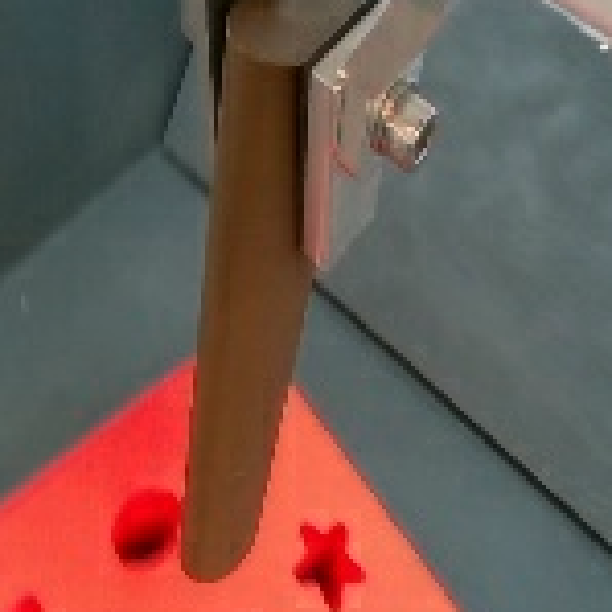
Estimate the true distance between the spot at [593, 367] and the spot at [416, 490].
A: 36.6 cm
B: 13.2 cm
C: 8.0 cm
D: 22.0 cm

B: 13.2 cm

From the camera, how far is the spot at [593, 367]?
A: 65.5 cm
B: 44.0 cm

B: 44.0 cm

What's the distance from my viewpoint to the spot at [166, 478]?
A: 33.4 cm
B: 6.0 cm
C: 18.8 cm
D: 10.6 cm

A: 33.4 cm

